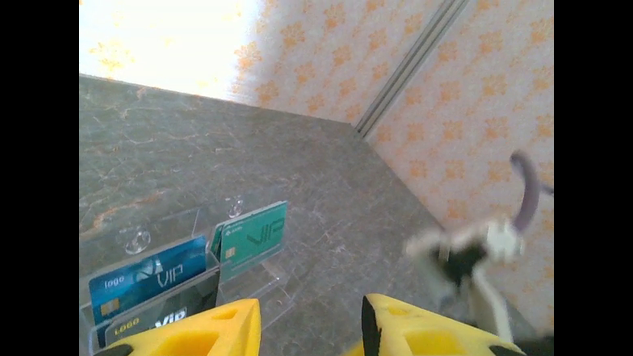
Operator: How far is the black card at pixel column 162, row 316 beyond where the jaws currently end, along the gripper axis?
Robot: 9.4 centimetres forward.
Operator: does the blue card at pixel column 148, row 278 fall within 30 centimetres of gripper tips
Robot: Yes
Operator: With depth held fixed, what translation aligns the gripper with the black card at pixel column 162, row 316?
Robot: Move the gripper 10.6 centimetres left and 10.5 centimetres down.
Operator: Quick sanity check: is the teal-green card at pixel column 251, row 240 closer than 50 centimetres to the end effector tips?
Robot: Yes
